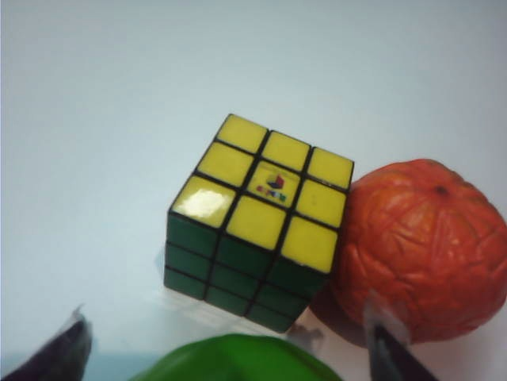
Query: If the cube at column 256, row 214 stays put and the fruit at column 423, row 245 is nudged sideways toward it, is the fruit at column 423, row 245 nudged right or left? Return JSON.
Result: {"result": "left"}
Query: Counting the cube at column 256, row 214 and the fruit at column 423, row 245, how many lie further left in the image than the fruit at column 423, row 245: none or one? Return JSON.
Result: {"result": "one"}
